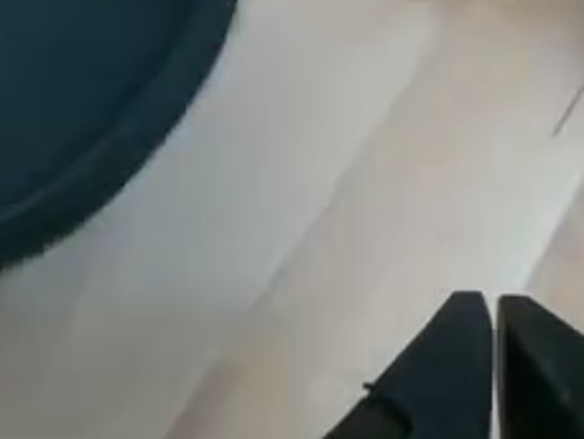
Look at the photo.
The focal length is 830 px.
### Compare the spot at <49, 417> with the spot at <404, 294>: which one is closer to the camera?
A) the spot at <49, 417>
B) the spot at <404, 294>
A

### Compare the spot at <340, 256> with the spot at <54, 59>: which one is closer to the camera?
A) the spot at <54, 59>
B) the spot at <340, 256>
A

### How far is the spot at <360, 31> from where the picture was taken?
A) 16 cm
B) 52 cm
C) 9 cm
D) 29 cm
A

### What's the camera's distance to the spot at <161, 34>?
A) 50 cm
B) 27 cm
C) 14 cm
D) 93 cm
C

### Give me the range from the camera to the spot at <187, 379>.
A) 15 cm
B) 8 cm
A

